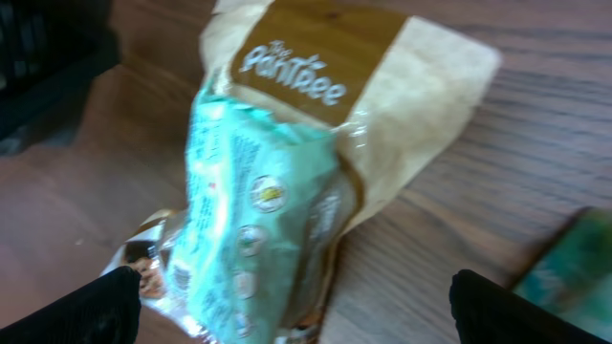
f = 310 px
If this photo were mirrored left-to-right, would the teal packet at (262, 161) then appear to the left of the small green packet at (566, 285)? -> no
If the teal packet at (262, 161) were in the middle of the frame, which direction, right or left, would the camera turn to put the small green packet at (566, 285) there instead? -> right
